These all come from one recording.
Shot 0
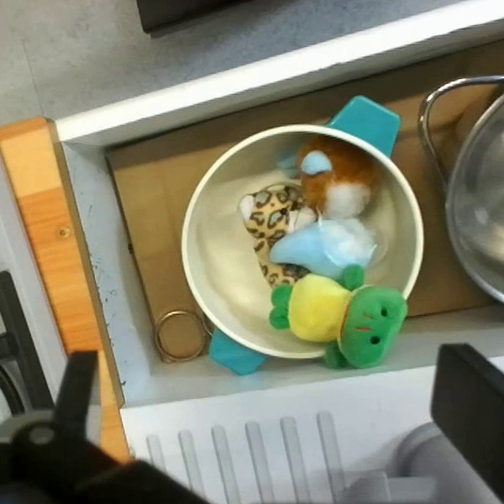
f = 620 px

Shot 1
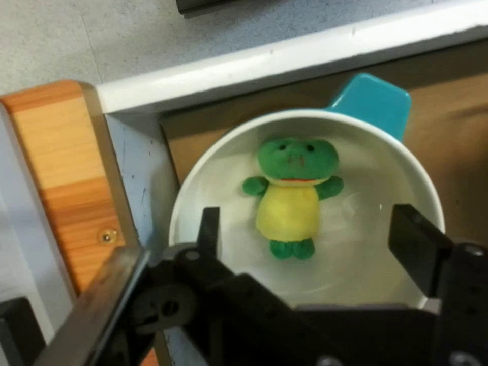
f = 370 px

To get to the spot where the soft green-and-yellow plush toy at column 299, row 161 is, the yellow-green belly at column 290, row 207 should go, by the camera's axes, 3mm right, 23mm up and 12mm back.
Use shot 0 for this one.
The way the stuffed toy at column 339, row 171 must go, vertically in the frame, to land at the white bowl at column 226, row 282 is down.
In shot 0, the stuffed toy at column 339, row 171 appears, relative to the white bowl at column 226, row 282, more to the right.
